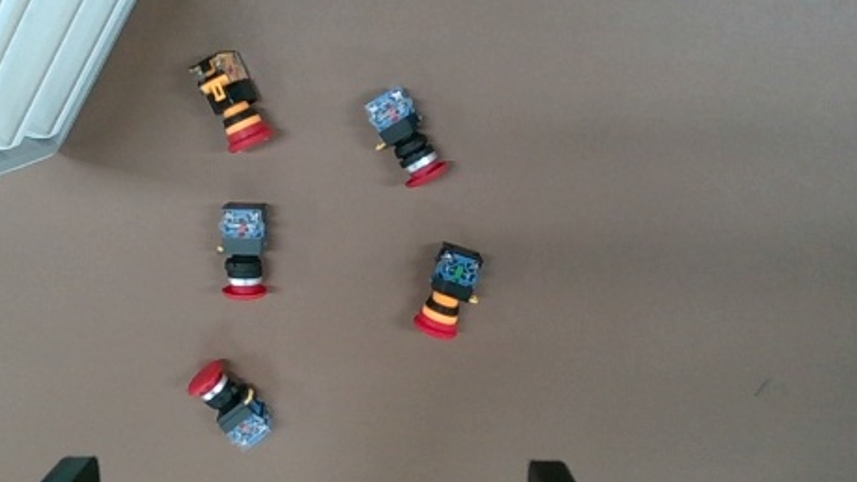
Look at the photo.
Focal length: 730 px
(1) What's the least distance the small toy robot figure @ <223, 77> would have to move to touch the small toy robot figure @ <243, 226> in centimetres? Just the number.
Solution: 4.6
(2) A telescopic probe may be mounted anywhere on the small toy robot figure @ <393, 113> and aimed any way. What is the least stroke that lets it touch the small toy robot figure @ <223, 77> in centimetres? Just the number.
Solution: 7.7
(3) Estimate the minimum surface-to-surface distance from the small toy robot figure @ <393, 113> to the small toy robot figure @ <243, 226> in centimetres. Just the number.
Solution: 10.5
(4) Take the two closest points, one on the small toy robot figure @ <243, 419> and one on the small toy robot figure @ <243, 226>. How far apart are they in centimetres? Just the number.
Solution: 6.0
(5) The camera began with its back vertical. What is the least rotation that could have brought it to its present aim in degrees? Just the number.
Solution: 74
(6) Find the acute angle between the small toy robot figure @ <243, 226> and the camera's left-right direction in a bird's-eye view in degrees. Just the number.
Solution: 86
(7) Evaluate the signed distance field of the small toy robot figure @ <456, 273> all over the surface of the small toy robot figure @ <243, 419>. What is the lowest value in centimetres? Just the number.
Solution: 15.8
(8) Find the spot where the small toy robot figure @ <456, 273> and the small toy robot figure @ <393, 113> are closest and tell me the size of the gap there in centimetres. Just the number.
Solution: 5.6
